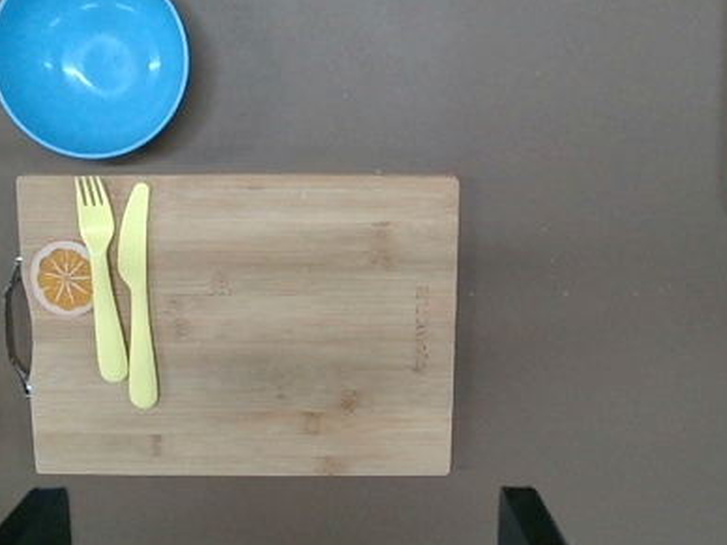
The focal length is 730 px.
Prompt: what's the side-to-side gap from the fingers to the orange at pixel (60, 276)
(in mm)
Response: 193 millimetres left

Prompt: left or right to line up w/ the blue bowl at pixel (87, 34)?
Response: Left

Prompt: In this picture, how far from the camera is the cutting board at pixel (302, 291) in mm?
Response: 550 millimetres

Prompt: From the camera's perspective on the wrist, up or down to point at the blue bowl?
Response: Up

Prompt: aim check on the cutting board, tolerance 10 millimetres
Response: No

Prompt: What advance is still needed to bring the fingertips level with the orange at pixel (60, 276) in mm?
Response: 379 millimetres

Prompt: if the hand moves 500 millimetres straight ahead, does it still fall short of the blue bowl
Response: No

